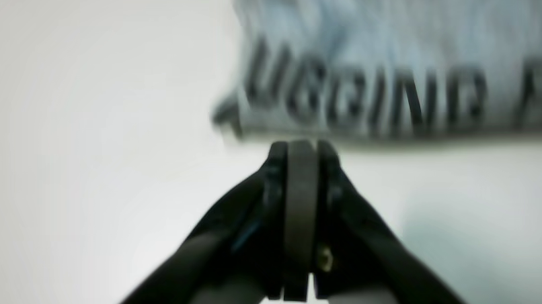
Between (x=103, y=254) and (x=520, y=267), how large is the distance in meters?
0.24

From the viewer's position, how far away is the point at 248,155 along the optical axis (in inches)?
9.38

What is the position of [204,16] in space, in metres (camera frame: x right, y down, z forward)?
(-0.050, -0.105, 0.302)

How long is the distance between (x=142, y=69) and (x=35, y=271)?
15.5 cm

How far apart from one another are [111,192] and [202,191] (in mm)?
60

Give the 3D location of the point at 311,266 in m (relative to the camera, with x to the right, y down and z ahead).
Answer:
(0.011, 0.031, 0.096)

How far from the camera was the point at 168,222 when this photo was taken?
231 mm

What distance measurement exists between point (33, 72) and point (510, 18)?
0.35 metres

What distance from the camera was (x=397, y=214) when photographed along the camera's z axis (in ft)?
0.67

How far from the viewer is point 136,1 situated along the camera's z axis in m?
0.32

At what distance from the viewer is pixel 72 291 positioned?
22.4 cm

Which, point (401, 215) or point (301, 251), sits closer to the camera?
point (301, 251)

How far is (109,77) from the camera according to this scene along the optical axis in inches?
11.43

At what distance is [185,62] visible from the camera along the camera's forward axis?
0.28m

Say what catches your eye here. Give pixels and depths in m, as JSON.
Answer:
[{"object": "T-shirt", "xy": [423, 27], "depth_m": 0.240}]

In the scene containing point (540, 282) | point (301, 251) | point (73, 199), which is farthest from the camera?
point (73, 199)

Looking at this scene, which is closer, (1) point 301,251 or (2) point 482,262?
(1) point 301,251

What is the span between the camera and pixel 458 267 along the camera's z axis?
0.18m
